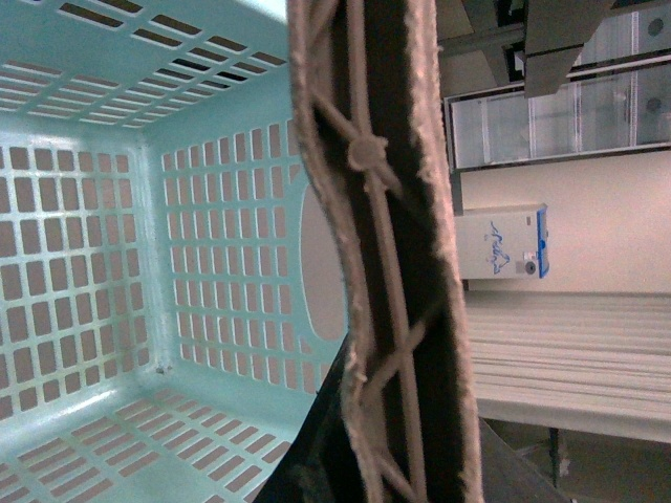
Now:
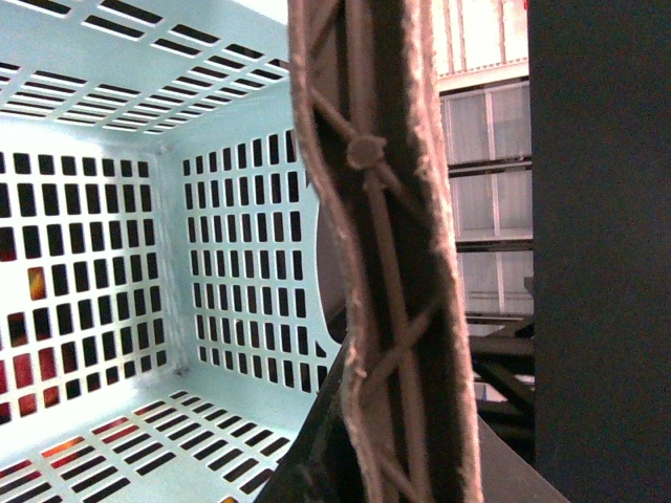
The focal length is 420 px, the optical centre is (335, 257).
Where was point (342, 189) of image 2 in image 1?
moved
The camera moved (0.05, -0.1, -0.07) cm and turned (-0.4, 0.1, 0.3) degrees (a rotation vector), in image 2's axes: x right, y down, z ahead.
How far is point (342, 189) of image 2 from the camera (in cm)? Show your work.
Match in image 1: it moved, so can't triangulate
Depth ≈ 7.9 cm
